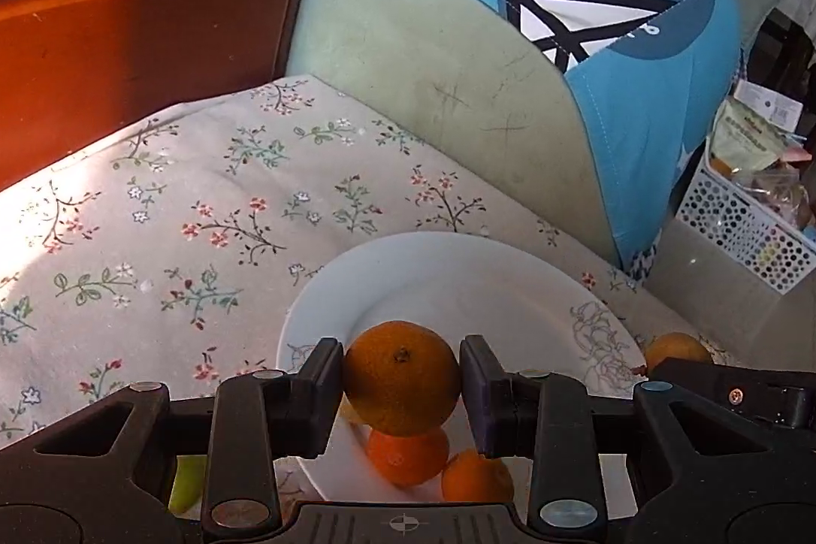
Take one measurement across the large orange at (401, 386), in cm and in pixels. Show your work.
Actual size ≈ 3.0 cm
Edges: (401, 321), (401, 436)
Apparent size = 436 - 321 = 115 px
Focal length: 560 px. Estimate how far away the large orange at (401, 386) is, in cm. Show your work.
Distance from the camera = focal length × actual size / apparent size = 560 × 3.0 / 115 = 14.6 cm
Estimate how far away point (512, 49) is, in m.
0.358
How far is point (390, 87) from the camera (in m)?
0.425
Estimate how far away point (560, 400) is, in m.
0.093
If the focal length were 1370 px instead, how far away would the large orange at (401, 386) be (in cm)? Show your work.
Distance from the camera = focal length × actual size / apparent size = 1370 × 3.0 / 115 = 35.7 cm
